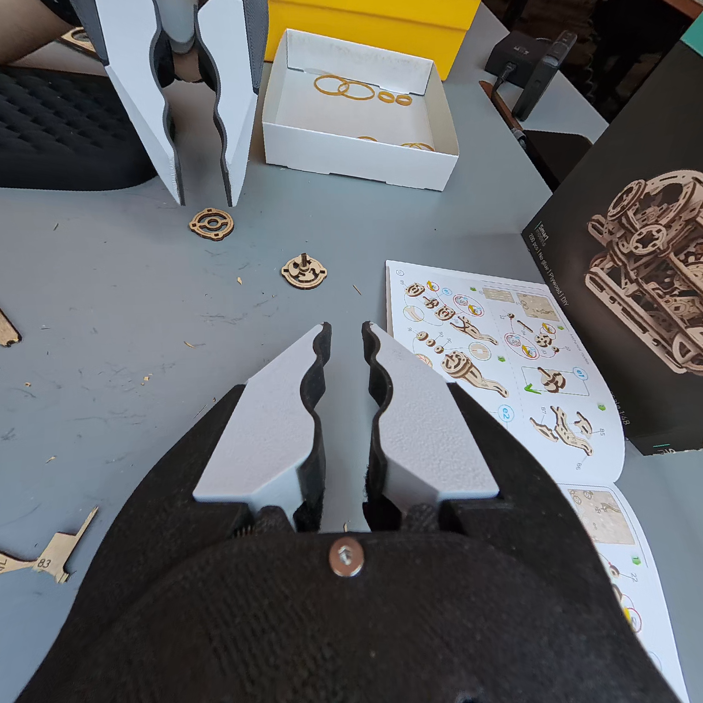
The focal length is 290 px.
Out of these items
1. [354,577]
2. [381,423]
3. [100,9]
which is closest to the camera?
[354,577]

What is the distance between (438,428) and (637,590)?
0.17 m

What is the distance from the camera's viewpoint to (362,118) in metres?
0.32

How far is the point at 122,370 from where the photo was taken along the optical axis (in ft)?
0.54

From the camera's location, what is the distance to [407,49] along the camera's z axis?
1.158 ft

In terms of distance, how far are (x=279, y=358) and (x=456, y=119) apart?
403 millimetres

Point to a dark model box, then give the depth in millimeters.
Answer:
(627,304), 188 millimeters

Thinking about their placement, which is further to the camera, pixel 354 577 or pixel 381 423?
pixel 381 423

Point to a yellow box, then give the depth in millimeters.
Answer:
[365, 30], 331 millimeters

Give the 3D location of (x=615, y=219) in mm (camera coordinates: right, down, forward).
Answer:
(173, -86, 193)

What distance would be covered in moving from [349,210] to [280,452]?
0.23 metres

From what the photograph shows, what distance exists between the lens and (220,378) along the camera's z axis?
0.566ft

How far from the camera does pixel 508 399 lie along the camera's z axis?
17.5 cm

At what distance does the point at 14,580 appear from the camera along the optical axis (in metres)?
0.12

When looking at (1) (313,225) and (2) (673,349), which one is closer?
(2) (673,349)

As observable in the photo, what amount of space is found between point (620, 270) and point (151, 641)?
0.882 feet

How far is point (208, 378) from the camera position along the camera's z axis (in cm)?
17.1

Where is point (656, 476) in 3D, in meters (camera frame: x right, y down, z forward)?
(0.192, 0.079, 0.186)

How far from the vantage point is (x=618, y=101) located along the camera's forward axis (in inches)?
75.22

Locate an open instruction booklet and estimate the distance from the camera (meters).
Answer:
(494, 365), 0.186 meters
